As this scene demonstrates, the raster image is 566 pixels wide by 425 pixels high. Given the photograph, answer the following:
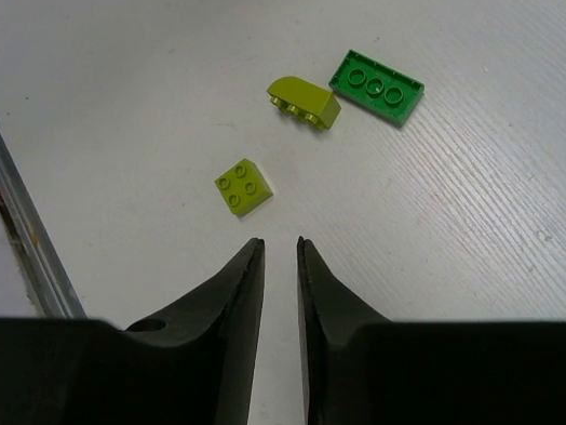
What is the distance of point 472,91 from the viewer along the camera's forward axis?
0.959 feet

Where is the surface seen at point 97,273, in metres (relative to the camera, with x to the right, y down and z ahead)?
(-0.167, 0.054, 0.387)

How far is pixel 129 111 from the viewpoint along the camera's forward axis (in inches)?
15.63

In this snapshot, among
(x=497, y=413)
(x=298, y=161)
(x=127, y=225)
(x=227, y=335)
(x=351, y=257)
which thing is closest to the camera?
(x=497, y=413)

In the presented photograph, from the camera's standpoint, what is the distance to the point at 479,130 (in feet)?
0.944

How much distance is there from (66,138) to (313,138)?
0.836 feet

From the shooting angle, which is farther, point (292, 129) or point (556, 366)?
point (292, 129)

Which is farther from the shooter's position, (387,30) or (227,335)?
(387,30)

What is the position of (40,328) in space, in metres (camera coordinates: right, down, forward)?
(-0.020, 0.009, 0.035)

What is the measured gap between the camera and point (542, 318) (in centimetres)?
26.1

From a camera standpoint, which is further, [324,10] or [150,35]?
[150,35]

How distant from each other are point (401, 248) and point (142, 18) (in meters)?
0.324

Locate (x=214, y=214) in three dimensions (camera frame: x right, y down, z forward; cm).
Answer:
(-5.6, 0.2, 35.2)

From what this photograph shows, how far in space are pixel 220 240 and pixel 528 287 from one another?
0.738ft

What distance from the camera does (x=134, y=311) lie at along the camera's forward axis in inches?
14.46

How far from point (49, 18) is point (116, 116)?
0.156 metres

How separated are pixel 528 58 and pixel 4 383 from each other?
1.101 feet

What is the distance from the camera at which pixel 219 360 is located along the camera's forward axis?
0.069m

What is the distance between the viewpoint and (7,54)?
46.7 cm

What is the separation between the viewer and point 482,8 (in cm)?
29.7

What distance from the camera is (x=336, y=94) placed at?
1.073ft

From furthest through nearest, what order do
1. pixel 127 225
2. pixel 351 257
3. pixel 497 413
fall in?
1. pixel 127 225
2. pixel 351 257
3. pixel 497 413

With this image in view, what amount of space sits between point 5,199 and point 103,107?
0.146 m
